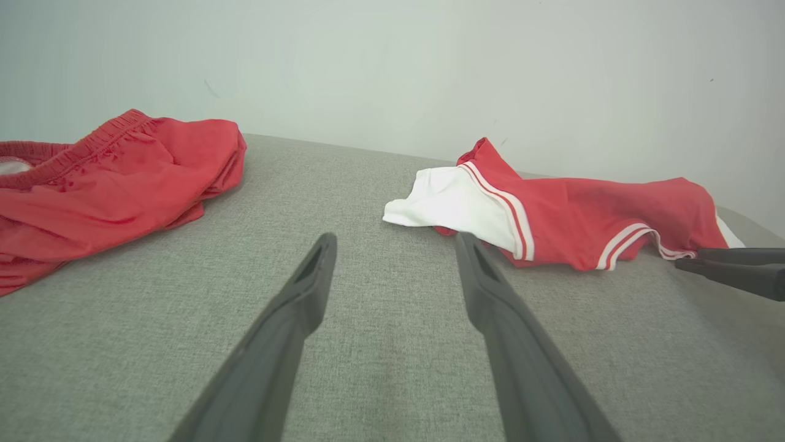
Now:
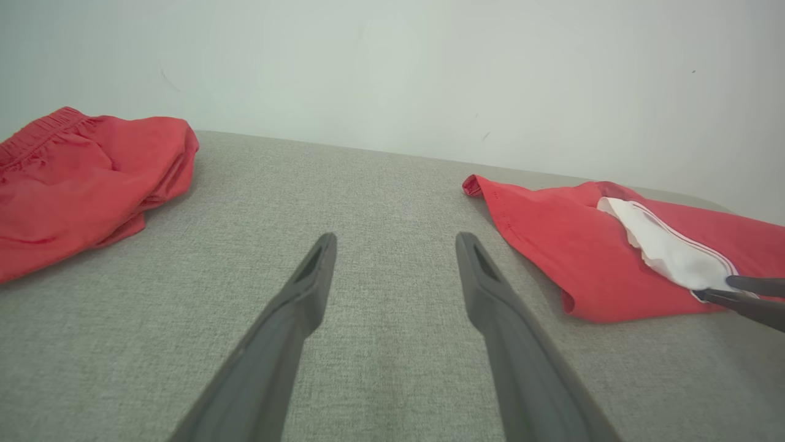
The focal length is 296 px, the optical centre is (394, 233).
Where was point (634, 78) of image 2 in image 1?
[651, 87]
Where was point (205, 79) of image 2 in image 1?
[242, 86]
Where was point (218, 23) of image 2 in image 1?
[256, 35]
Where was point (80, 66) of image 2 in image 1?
[130, 72]
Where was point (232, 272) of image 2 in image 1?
[281, 253]
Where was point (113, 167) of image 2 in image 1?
[174, 162]
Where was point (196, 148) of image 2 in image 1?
[245, 147]
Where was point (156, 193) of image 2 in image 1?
[214, 184]
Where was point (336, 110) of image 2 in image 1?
[362, 116]
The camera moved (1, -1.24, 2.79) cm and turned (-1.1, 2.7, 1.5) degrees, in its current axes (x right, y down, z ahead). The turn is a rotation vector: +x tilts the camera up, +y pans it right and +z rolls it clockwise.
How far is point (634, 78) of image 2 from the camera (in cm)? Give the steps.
Same point in image 1: (651, 87)
Lens distortion: too large to triangulate
Estimated depth ≈ 54.8 cm
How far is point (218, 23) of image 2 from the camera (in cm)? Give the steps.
Same point in image 1: (256, 35)
Lens distortion: too large to triangulate
Estimated depth ≈ 44.7 cm
